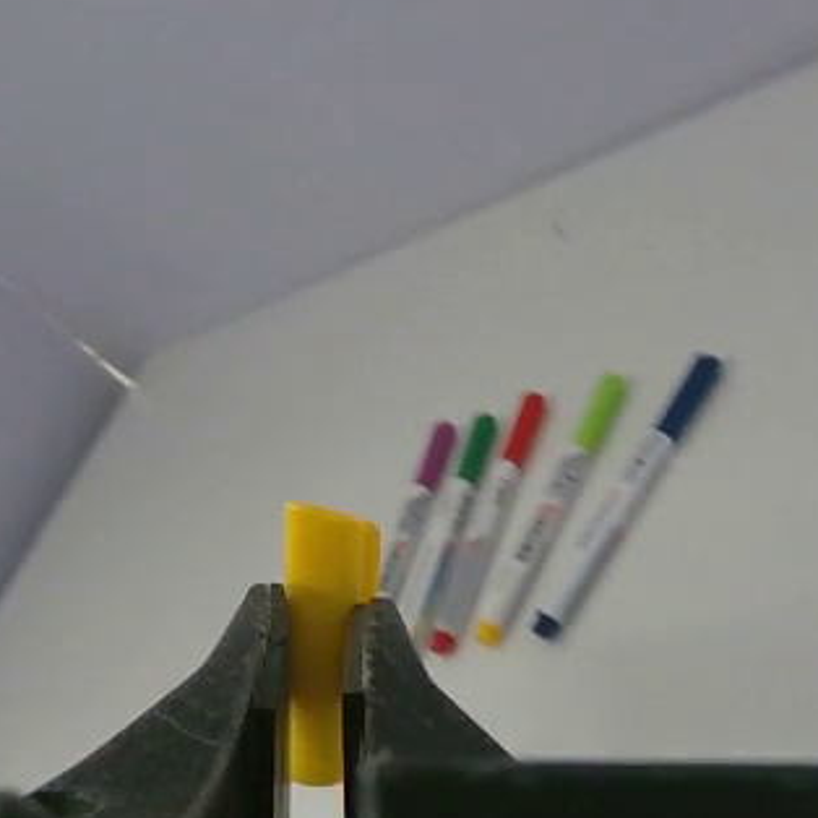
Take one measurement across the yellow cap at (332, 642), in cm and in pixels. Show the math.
True span ≈ 4.0 cm
Endpoints: (332, 511), (332, 782)
Apparent span = 782 - 511 = 271 px
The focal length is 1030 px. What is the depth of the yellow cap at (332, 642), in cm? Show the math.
Depth = focal length × true span / apparent span = 1030 × 4.0 / 271 = 15.2 cm
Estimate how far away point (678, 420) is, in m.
0.430
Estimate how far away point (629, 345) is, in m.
0.494
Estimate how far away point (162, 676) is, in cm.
58.4
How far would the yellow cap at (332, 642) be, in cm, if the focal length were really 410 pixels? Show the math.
Depth = focal length × true span / apparent span = 410 × 4.0 / 271 = 6.1 cm
